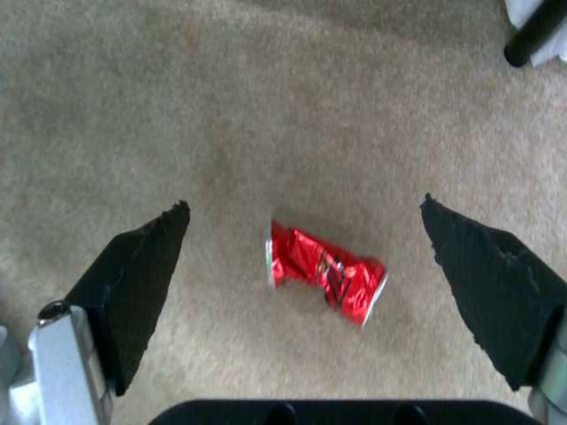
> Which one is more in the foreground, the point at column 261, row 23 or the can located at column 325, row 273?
the can located at column 325, row 273
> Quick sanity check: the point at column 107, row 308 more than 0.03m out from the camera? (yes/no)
yes
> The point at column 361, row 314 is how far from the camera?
0.281m
